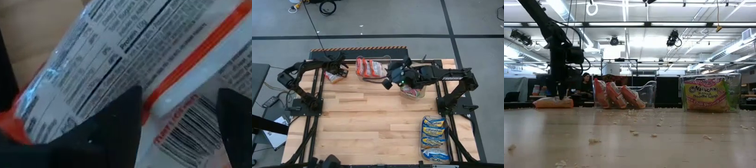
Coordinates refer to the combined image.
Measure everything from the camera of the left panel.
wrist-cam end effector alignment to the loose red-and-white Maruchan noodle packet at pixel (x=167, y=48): left 0.3 inches, up 1.0 inches
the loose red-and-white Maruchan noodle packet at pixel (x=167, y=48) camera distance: 3.8 inches
